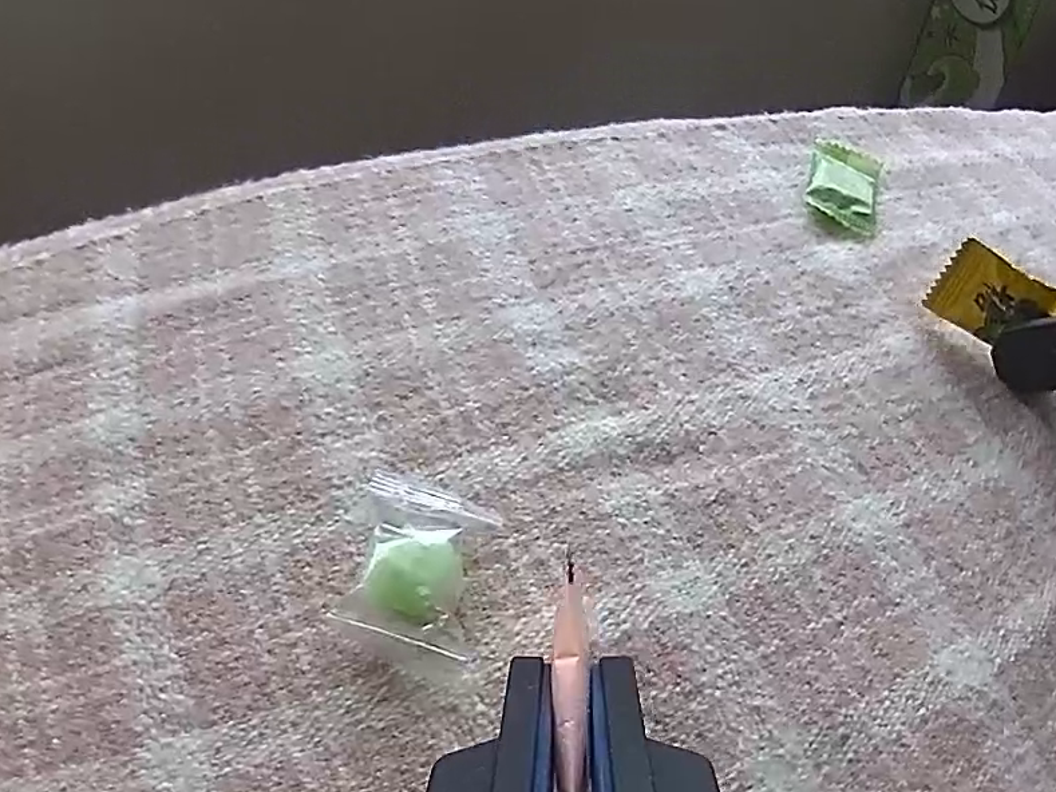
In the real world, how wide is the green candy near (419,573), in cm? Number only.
1.7
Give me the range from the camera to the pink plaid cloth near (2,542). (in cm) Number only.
13.8
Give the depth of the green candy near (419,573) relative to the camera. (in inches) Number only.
5.4
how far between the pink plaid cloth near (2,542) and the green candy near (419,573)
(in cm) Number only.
9.0
